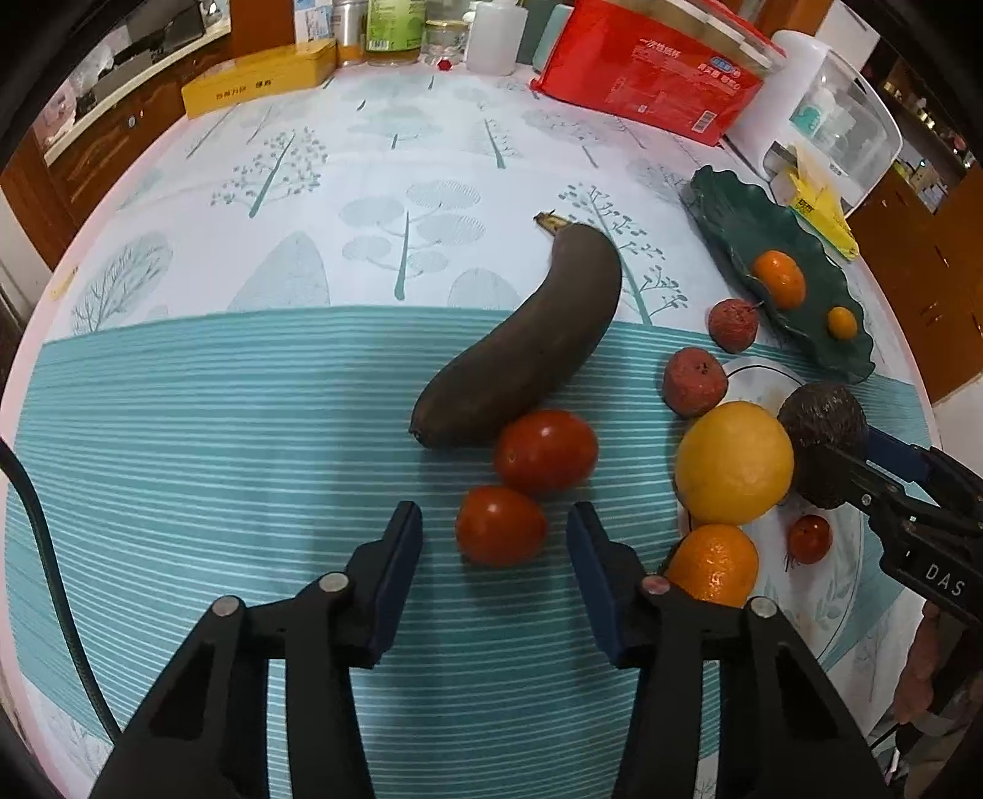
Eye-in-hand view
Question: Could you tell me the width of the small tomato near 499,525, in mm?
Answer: About 29 mm

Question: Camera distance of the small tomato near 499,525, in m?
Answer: About 0.109 m

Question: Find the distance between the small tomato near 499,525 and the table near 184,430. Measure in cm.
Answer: About 13.5 cm

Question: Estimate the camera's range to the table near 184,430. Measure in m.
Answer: About 0.121 m

